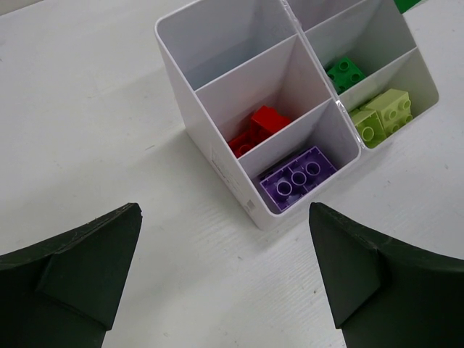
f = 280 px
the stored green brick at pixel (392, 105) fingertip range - 7.6 inches.
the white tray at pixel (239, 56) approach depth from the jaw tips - 6.8 inches.
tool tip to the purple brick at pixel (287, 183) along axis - 2.7 inches.
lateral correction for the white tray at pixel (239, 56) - Right.
